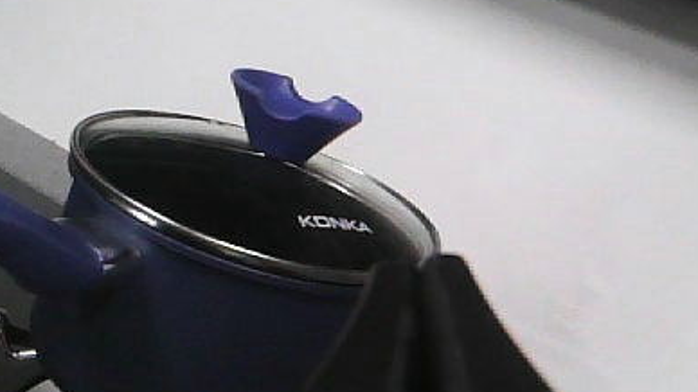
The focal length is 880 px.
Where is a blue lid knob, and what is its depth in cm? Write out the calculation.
Position in the image: (290, 128)
Endpoints: (272, 157), (297, 94)
Span in the image = √((297 - 272)² + (157 - 94)²) = 68 px
Physical span ≈ 3.1 cm
Depth = focal length × physical span / span in the image = 880 × 3.1 / 68 = 40.1 cm
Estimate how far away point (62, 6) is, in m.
0.786
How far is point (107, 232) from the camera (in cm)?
34.4
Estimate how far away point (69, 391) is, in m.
0.367
